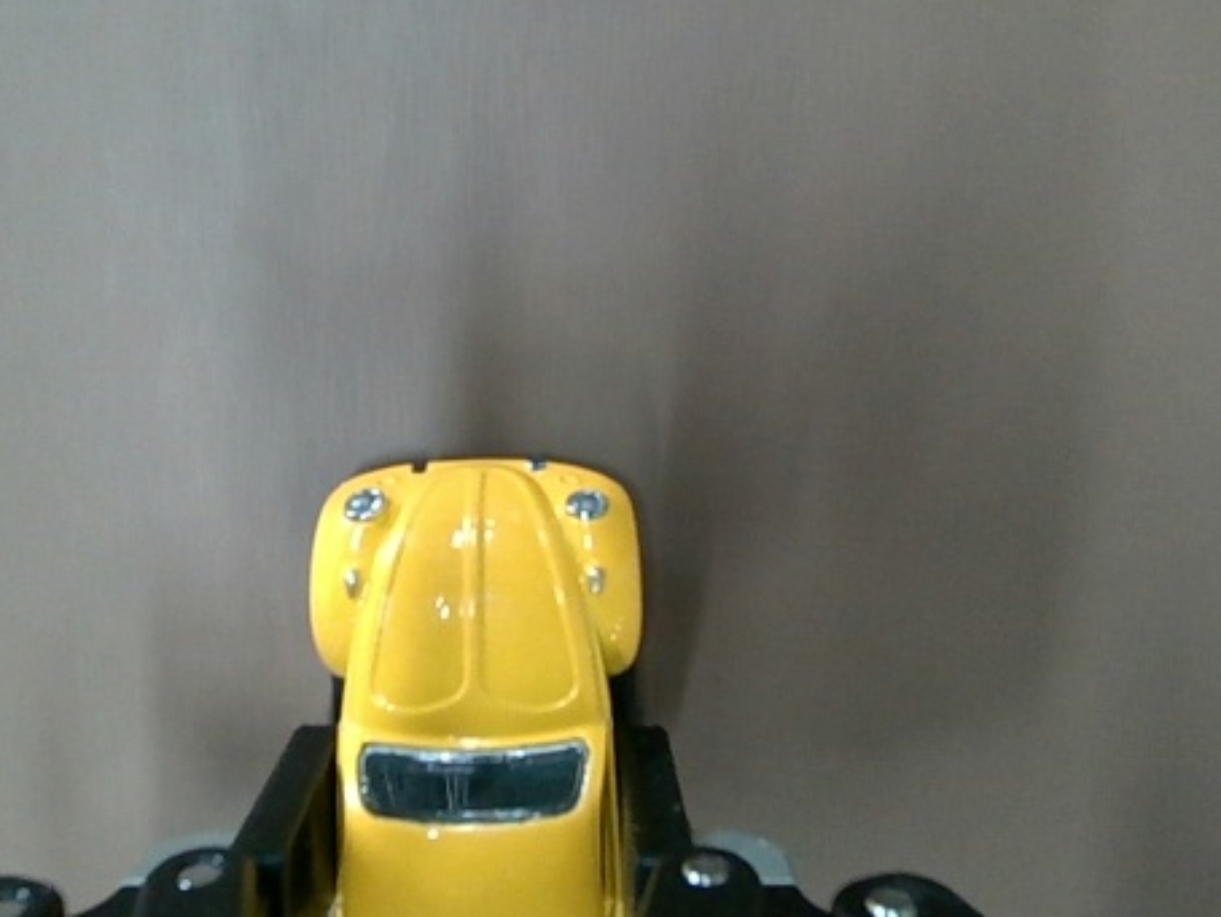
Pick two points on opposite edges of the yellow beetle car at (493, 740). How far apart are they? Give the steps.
Actual size ≈ 3.5 cm
Edge pixels: (337, 740), (611, 740)
Size in pixels = 611 − 337 = 274 px
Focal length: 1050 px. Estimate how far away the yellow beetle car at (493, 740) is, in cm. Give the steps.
Depth = focal length × actual size ÷ size in pixels = 1050 × 3.5 ÷ 274 = 13.4 cm
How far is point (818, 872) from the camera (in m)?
0.167
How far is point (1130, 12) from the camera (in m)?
0.155
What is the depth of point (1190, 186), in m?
0.158
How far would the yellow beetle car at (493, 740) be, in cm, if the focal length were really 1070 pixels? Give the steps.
Depth = focal length × actual size ÷ size in pixels = 1070 × 3.5 ÷ 274 = 13.7 cm
